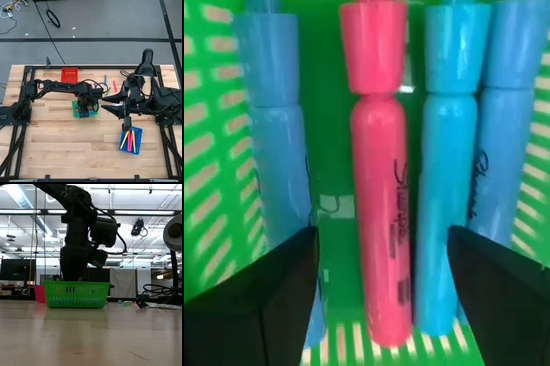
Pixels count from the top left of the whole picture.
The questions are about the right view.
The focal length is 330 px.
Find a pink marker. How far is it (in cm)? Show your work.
Pixel: (378, 193)
Edge pixels: (354, 174), (407, 173)
Apparent size = √((407 − 354)² + (174 − 173)²) = 53 px
Actual size ≈ 1.7 cm
Depth = focal length × actual size ÷ apparent size = 330 × 1.7 ÷ 53 = 10.6 cm
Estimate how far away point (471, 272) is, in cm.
8.9
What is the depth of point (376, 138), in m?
0.098
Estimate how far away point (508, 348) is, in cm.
7.3
